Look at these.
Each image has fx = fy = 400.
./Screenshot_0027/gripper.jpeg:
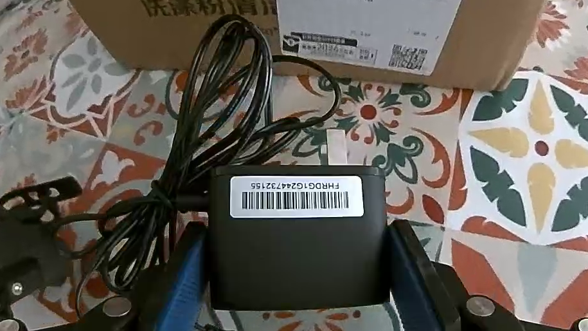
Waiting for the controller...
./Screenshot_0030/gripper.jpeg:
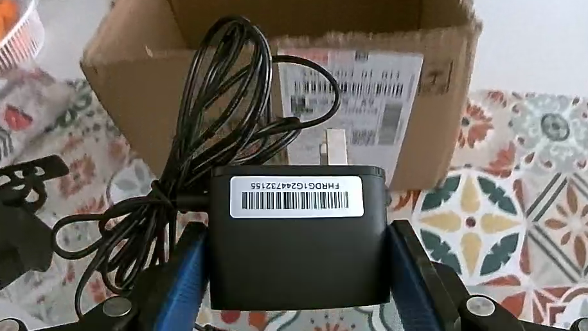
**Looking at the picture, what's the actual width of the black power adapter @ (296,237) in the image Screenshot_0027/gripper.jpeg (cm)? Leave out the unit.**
5.0

